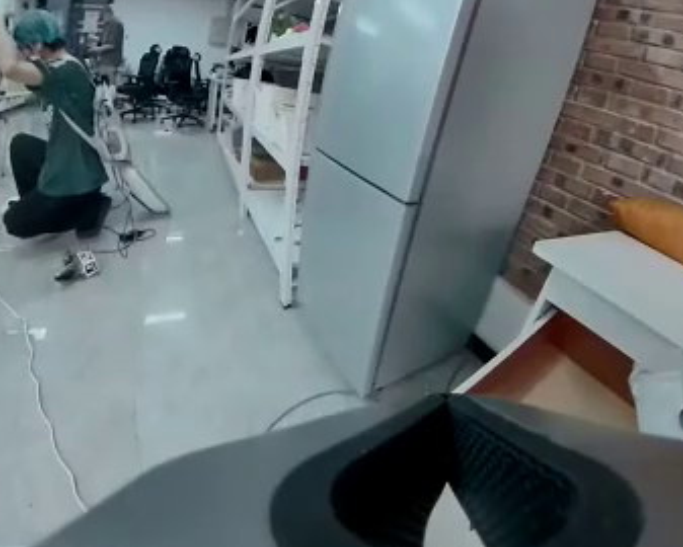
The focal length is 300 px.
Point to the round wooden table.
not in frame
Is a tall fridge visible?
yes
